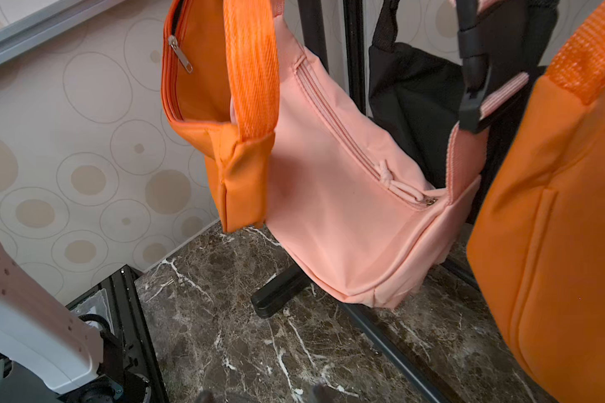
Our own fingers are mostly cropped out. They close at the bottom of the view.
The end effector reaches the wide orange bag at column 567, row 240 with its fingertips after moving 15.0cm to the right, 2.7cm up and 6.3cm forward.
